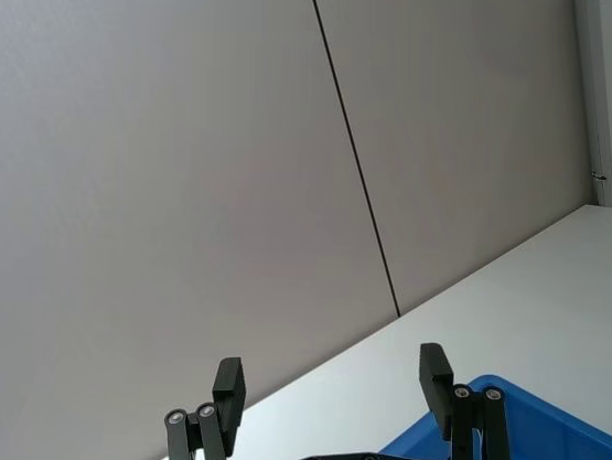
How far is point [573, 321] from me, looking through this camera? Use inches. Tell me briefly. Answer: 19.3 inches, roughly.
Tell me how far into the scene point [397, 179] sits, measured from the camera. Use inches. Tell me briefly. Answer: 22.6 inches, roughly.
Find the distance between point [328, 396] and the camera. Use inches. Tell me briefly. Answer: It's about 19.6 inches away.
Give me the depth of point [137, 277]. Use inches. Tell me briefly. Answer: That's 18.1 inches.
